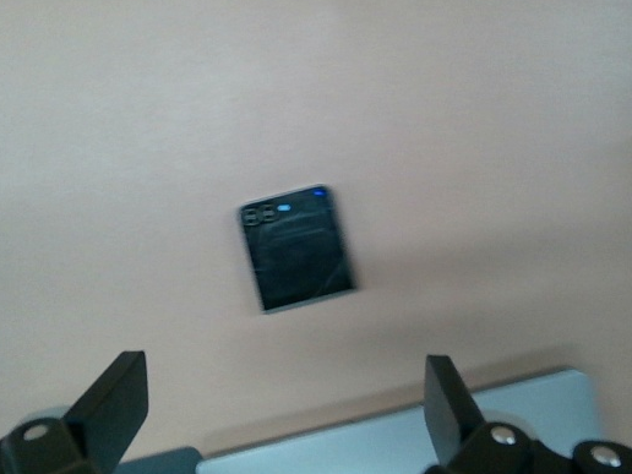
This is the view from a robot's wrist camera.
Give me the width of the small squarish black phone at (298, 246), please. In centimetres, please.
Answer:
7cm
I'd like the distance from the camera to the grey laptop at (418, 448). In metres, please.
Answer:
0.35m
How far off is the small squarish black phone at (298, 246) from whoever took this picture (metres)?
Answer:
0.36m
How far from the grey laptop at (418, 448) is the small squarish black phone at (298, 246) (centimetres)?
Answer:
18cm
